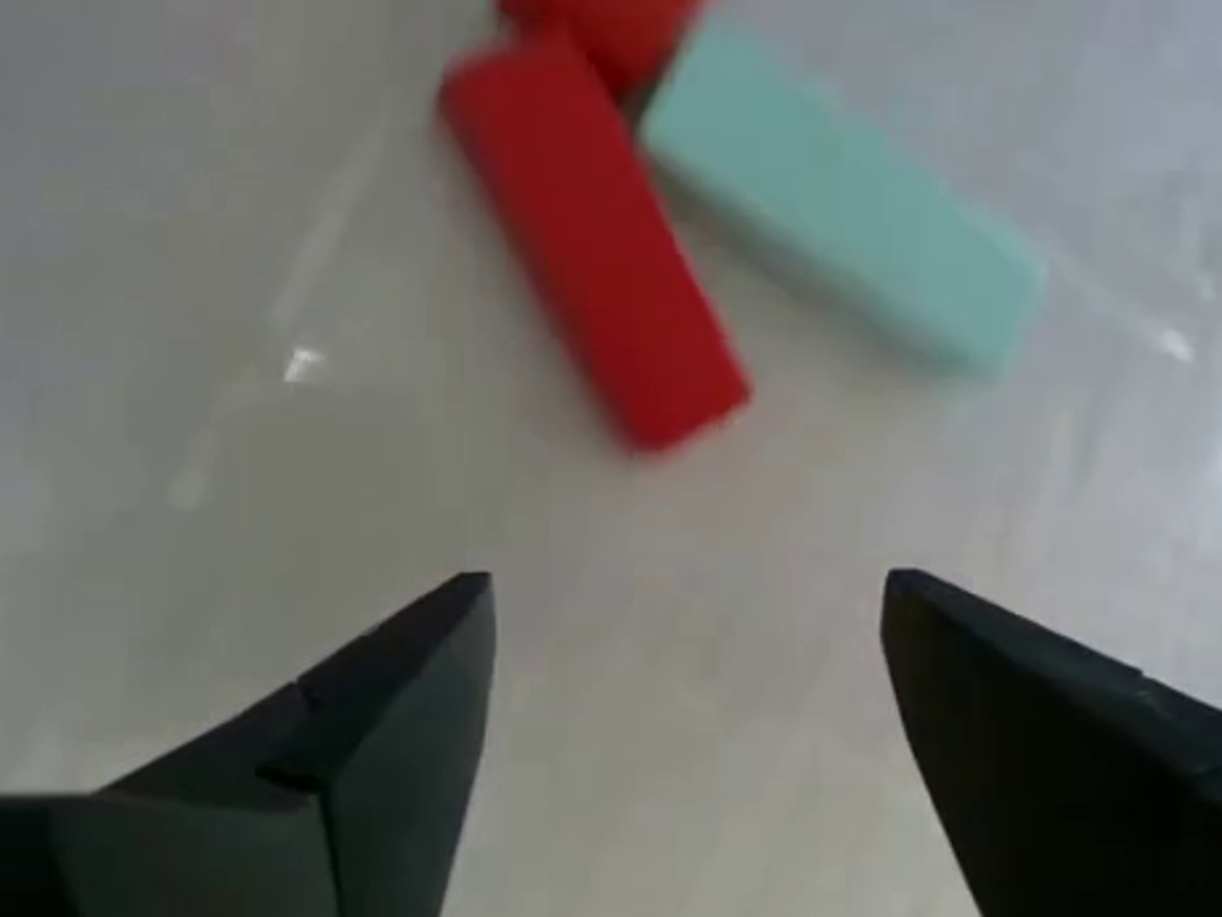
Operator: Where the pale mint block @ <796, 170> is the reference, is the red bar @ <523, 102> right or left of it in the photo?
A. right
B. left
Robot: B
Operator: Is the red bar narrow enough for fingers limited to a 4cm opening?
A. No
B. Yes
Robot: B
